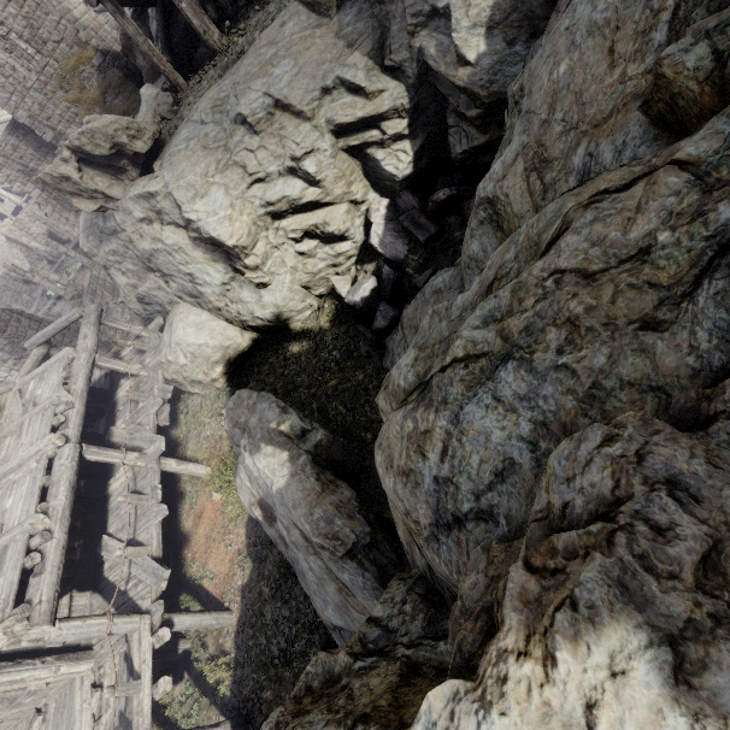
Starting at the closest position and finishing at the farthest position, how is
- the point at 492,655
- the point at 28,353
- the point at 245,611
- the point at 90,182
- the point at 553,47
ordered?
the point at 492,655 < the point at 553,47 < the point at 245,611 < the point at 90,182 < the point at 28,353

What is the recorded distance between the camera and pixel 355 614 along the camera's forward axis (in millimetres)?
6685

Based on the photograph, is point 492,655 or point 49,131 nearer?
point 492,655

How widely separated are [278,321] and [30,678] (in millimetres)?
10515

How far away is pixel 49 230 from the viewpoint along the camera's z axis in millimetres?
41096

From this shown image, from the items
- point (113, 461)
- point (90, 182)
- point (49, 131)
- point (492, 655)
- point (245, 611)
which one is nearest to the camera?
point (492, 655)

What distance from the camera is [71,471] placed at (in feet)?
33.7

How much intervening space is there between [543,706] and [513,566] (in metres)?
0.38

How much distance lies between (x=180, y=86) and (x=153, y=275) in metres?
6.74

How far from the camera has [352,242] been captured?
38.2ft

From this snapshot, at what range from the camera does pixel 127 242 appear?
549 inches

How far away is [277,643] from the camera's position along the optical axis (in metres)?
9.72

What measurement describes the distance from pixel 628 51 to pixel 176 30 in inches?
618

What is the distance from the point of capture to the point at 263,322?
43.1 feet

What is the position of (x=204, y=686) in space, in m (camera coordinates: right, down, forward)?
(-4.31, 8.58, 10.46)

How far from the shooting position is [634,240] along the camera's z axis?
2.51 meters

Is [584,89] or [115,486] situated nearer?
[584,89]

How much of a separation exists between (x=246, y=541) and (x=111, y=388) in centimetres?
967

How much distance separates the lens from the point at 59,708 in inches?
384

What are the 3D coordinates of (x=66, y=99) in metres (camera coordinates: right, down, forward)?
(-16.55, -14.76, 21.14)

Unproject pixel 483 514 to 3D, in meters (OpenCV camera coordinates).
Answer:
(0.78, 0.98, 2.55)

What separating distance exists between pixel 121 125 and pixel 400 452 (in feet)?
43.5

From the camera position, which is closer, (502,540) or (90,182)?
(502,540)
